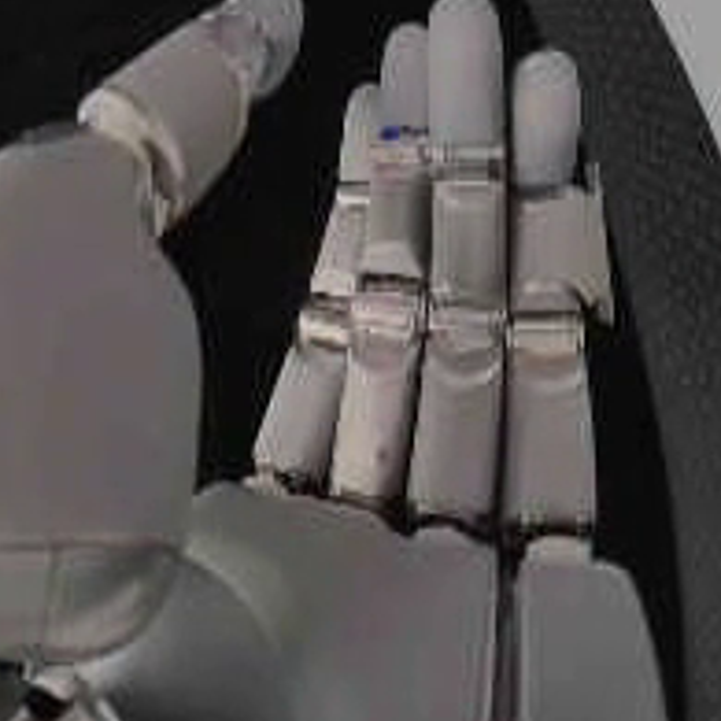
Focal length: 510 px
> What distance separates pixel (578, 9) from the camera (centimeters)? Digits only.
28.8
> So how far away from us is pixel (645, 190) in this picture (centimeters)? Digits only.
26.9
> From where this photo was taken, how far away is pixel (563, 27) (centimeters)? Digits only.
31.7
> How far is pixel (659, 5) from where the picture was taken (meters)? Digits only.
0.202
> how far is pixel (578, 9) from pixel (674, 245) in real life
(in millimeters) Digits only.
143
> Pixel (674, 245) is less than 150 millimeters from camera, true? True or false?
false
